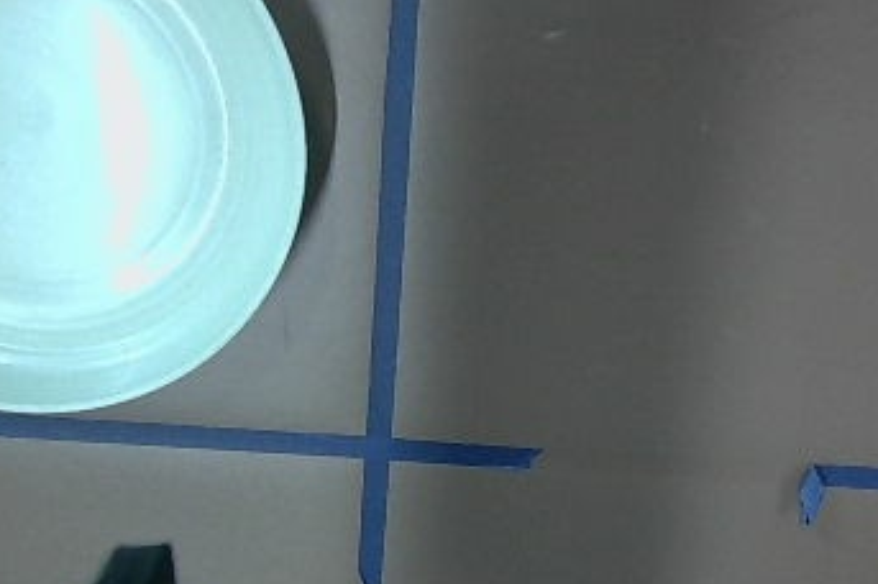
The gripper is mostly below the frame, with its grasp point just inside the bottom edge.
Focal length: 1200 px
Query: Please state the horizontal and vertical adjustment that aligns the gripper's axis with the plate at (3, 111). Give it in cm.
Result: 16.9 cm left, 4.3 cm up
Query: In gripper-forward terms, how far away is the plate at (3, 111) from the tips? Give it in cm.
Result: 26.1 cm
